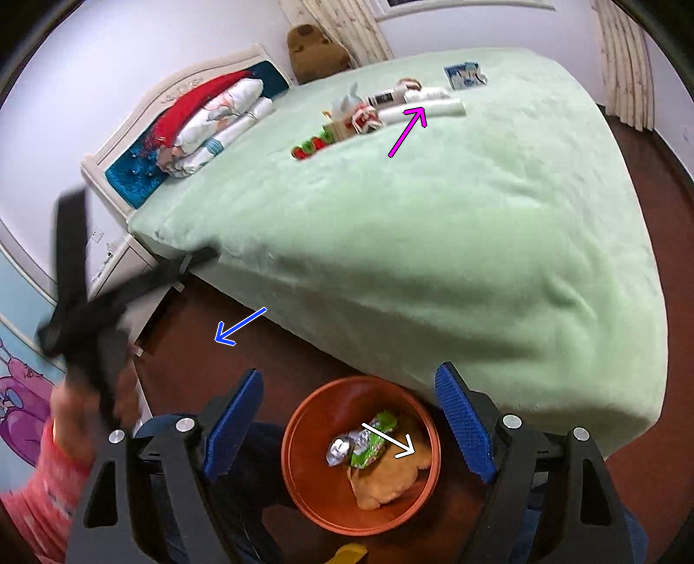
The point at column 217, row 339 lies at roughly 101.8 centimetres from the camera.
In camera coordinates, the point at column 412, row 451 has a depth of 39.3 centimetres.
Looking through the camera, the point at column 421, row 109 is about 28.2 centimetres away.
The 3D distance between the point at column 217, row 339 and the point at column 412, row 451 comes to 91.5 centimetres.
